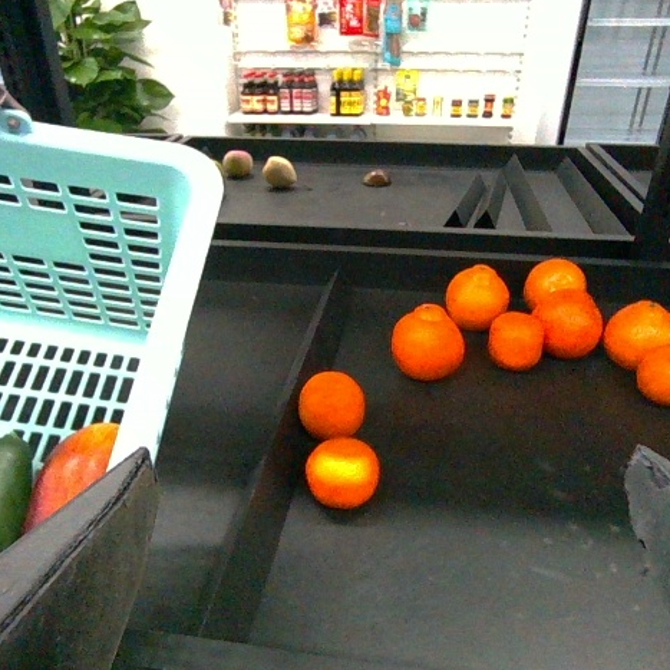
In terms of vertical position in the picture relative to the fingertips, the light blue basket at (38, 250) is further up.
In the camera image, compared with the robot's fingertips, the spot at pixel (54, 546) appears lower.
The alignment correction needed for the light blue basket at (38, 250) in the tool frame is 199 mm left and 68 mm down.
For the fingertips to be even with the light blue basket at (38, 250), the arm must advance 269 mm.
